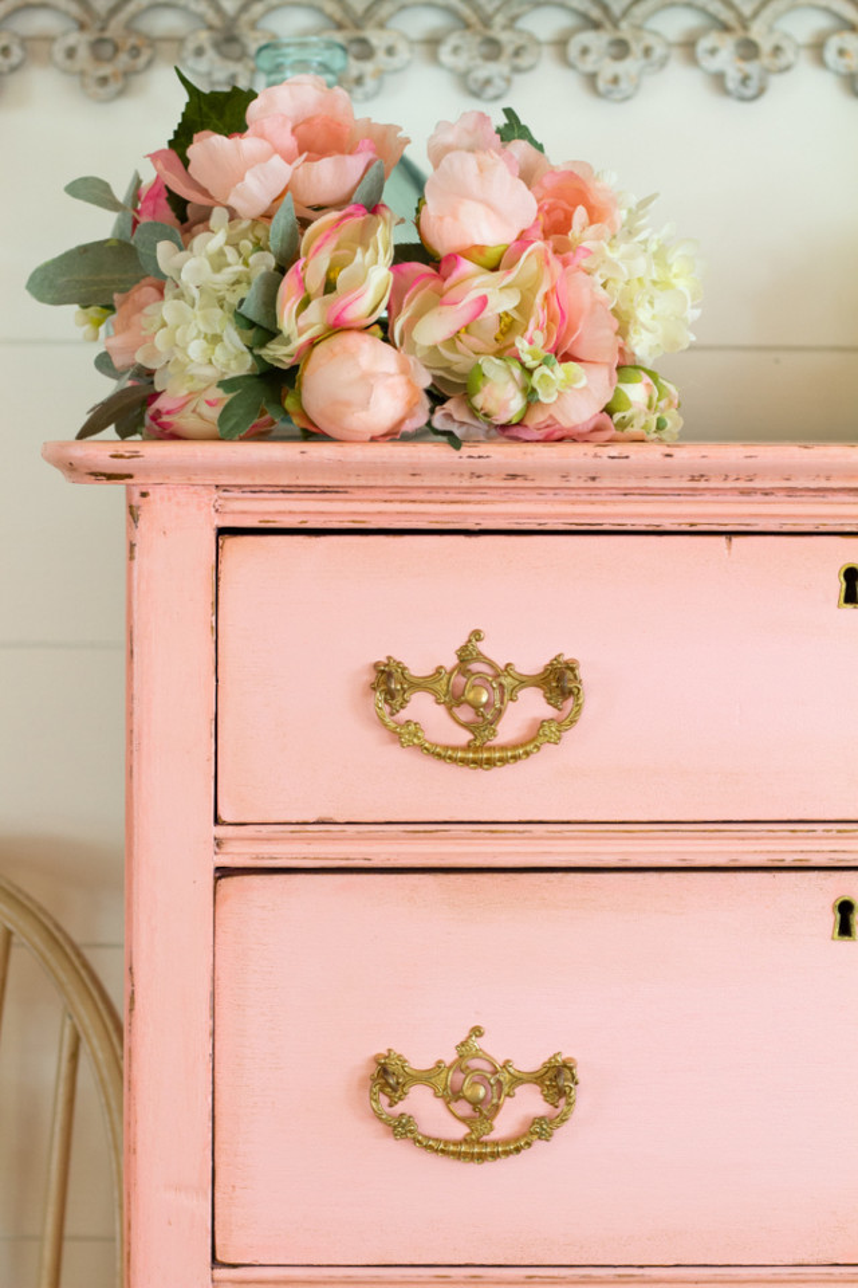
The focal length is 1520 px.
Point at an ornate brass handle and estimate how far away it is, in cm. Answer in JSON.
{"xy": [479, 703], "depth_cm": 78.4}
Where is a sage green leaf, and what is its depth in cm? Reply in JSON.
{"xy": [87, 274], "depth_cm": 85.4}
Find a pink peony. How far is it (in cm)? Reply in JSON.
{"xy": [284, 153], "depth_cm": 79.6}
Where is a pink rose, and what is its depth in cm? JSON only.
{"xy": [359, 389], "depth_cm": 76.0}
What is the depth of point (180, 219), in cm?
83.8
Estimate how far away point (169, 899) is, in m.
0.789
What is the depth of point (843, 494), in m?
0.797
